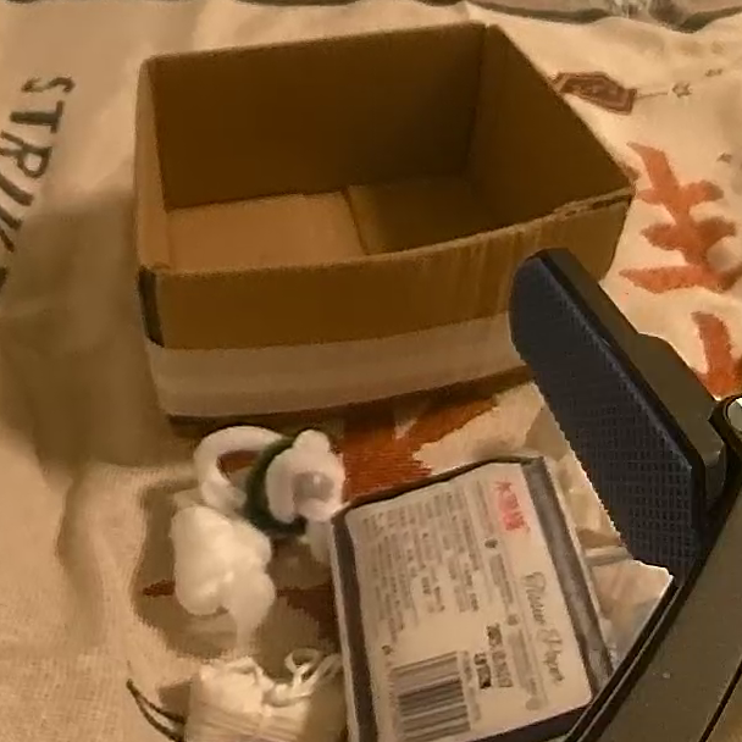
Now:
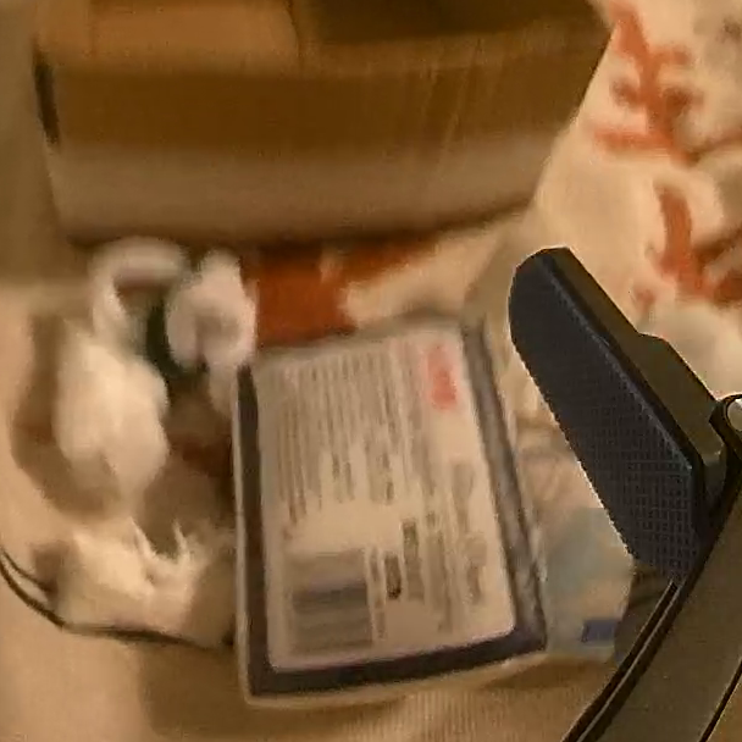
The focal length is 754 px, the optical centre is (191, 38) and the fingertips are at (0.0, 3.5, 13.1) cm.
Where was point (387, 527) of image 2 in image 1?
[474, 632]
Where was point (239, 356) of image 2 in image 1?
[333, 510]
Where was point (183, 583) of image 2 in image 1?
[297, 703]
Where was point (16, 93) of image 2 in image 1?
[107, 300]
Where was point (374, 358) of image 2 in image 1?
[451, 497]
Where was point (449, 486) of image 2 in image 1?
[525, 592]
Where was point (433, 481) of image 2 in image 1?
[511, 590]
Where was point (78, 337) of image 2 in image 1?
[189, 508]
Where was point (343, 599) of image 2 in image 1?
[441, 695]
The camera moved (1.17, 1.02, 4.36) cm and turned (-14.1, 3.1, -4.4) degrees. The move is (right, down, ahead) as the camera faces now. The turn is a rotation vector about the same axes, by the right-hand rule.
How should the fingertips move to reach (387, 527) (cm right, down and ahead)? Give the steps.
Match in image 1: (474, 632)
Lens distortion: too large to triangulate
Estimated depth ≈ 16.9 cm
Right of the camera ≈ 5.3 cm
Down from the camera ≈ 13.3 cm
Offset = (right, down, depth) - fingertips = (5.3, 13.3, 16.9) - (0.0, 3.5, 13.1) = (5.3, 9.8, 3.8) cm
Would closing now pinch that exact spot? no
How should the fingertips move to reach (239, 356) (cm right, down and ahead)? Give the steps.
Match in image 1: (333, 510)
Lens distortion: too large to triangulate
Estimated depth ≈ 24.0 cm
Right of the camera ≈ 1.6 cm
Down from the camera ≈ 10.8 cm
Offset = (right, down, depth) - fingertips = (1.6, 10.8, 24.0) - (0.0, 3.5, 13.1) = (1.6, 7.3, 10.9) cm
Would closing now pinch that exact spot? no
